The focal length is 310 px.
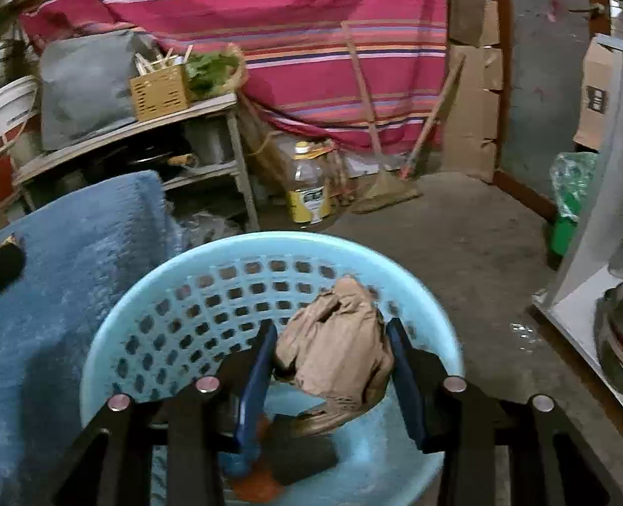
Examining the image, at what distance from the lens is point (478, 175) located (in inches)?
55.25

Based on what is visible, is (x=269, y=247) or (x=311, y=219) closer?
(x=269, y=247)

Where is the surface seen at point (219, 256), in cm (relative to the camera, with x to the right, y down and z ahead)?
(-8.2, 0.3, 26.7)

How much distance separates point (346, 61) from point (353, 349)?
1311mm

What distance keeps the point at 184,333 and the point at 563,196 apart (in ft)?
2.94

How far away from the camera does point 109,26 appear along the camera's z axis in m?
0.70

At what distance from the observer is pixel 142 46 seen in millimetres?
660

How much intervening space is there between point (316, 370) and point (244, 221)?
1076 millimetres

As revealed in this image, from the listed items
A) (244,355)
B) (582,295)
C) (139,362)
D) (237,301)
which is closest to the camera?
(244,355)

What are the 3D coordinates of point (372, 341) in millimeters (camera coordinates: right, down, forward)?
(19, 28, 92)

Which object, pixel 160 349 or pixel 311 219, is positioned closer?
pixel 160 349

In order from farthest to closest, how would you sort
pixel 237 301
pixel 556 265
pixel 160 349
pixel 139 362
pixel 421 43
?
pixel 421 43 → pixel 556 265 → pixel 237 301 → pixel 160 349 → pixel 139 362

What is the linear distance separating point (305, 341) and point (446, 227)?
1.15 m

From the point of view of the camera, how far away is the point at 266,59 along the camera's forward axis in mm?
1018

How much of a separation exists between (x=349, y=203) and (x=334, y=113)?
1.296 feet

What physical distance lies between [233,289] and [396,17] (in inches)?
52.73

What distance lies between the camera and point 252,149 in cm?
104.1

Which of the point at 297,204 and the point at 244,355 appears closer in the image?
the point at 244,355

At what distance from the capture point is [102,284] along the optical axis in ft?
0.83

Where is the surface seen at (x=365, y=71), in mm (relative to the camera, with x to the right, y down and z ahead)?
(218, -772, 1134)

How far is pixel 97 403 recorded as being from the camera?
0.492 feet

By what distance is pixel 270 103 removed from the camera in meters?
1.13

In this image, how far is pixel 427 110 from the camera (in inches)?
50.65
